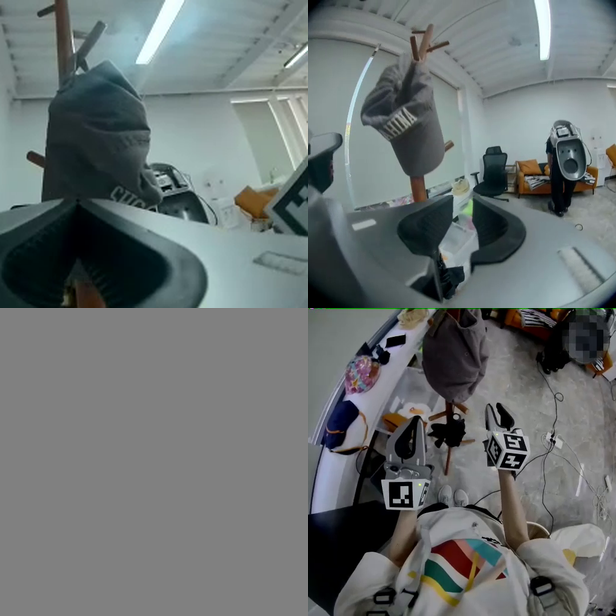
- est. distance the rack at (61, 19) to the surface at (84, 82): 22cm
- the surface at (5, 11) behind the rack at (61, 19) (depth): 93cm
- 3D distance between the surface at (171, 116) and the surface at (5, 11): 281cm
- depth of the surface at (131, 160): 18cm
